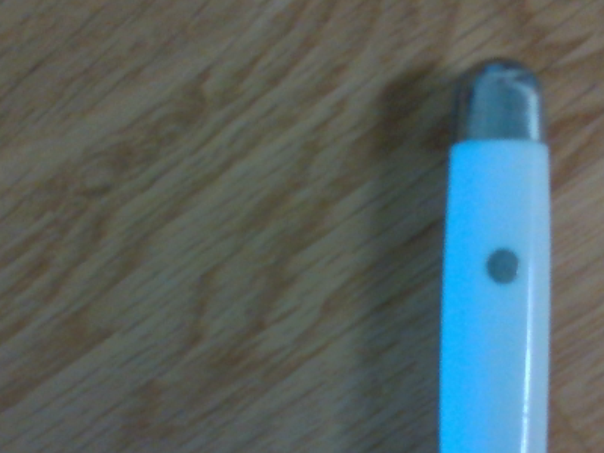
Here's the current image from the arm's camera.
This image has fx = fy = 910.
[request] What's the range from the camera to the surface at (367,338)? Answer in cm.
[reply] 14.8 cm
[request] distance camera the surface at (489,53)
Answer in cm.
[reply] 15.5 cm
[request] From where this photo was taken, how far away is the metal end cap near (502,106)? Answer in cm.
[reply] 13.9 cm
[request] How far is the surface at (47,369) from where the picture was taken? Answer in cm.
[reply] 14.5 cm
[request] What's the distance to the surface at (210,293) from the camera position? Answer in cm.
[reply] 14.8 cm
